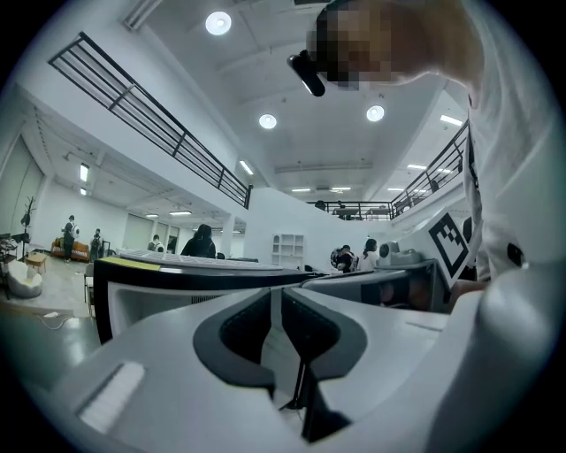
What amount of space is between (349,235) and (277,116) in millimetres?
4725

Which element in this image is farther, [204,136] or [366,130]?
[366,130]

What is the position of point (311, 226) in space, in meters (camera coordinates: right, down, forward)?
(1.016, 0.110, 4.112)

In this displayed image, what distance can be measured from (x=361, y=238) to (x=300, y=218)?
202.5cm

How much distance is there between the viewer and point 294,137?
15.714 feet

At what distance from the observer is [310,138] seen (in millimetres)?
4747

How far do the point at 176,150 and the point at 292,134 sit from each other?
162.32 inches

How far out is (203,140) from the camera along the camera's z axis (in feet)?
9.597

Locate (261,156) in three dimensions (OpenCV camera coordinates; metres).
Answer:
(-0.819, -3.020, 5.659)

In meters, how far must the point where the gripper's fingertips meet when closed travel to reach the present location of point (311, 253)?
3.940

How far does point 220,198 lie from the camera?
139.22 inches

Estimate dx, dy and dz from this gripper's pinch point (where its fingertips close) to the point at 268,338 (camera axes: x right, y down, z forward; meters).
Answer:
(-0.044, 0.325, 0.243)

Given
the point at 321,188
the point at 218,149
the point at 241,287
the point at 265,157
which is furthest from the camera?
the point at 321,188

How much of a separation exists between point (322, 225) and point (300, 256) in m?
1.191

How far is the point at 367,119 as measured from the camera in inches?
135.56

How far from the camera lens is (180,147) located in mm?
2314

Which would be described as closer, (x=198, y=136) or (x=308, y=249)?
(x=198, y=136)

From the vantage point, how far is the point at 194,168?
276.8 centimetres

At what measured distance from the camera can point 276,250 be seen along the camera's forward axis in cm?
408.7

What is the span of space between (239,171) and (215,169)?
2.076 m

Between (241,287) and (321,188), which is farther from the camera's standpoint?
(321,188)

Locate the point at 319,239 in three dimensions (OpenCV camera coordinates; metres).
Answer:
(1.222, 0.511, 3.926)

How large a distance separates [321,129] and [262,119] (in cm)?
229.0

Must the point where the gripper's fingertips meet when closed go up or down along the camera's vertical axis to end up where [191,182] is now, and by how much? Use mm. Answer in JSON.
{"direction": "up", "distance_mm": 919}

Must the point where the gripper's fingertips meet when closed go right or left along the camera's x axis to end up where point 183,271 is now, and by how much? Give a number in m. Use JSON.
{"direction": "left", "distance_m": 0.149}

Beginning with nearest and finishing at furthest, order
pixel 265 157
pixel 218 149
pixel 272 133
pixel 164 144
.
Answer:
pixel 164 144 < pixel 218 149 < pixel 272 133 < pixel 265 157

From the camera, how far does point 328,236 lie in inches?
153.75
